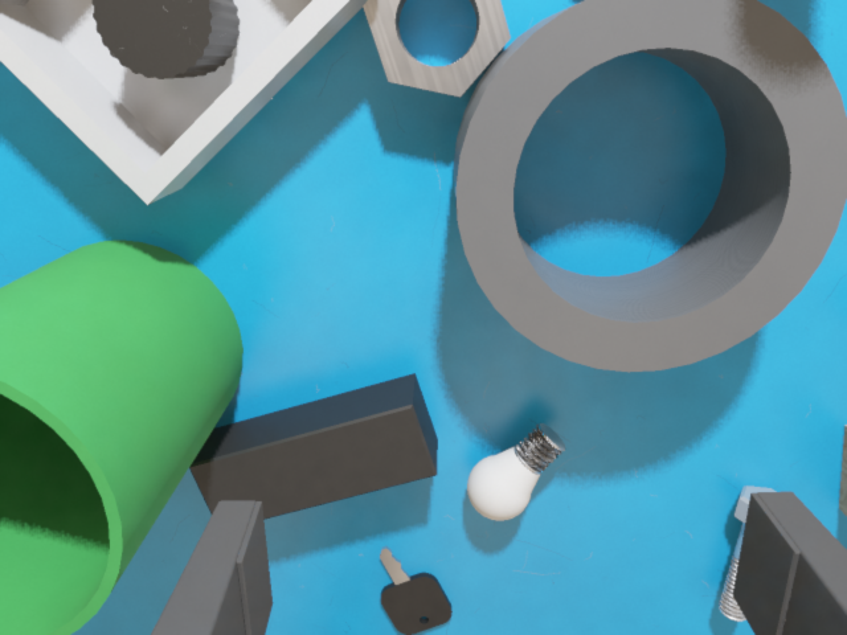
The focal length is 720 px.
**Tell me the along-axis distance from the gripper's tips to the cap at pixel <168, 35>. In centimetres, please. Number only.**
12.4

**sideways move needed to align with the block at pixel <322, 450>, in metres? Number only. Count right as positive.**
-0.047

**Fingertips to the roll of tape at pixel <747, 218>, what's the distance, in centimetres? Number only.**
15.2

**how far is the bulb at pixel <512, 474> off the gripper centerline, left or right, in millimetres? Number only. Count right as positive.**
21

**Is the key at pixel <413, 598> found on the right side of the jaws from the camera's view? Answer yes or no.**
no

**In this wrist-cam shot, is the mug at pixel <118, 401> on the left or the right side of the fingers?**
left

